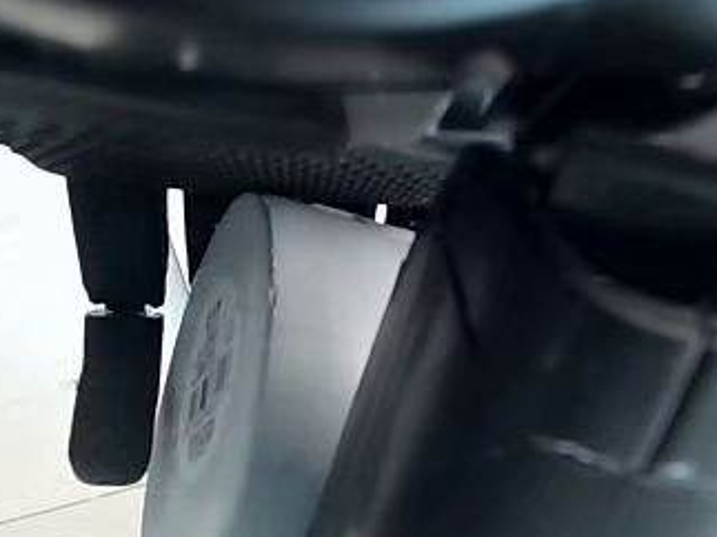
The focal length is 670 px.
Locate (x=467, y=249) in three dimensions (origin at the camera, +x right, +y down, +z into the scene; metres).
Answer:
(0.010, -0.002, 0.060)

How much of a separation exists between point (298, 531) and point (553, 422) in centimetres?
4.5

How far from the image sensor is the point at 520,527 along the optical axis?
5.8 centimetres

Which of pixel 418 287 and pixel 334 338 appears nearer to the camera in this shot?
pixel 418 287

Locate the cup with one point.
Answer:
(240, 456)

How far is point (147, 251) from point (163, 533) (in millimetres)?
59

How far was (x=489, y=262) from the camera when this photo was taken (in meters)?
0.058

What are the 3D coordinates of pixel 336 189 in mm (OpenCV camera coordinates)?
(-3, -11, 101)

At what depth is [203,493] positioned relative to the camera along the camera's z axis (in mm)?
94

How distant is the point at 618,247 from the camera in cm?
5.5

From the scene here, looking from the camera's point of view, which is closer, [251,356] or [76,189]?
[251,356]

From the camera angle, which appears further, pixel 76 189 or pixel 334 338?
pixel 76 189

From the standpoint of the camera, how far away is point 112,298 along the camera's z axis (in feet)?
0.490

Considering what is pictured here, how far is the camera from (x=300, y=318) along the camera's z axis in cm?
9.1

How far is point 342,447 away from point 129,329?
8.9cm

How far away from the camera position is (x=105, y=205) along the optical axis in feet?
0.439

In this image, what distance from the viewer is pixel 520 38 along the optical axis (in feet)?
0.177
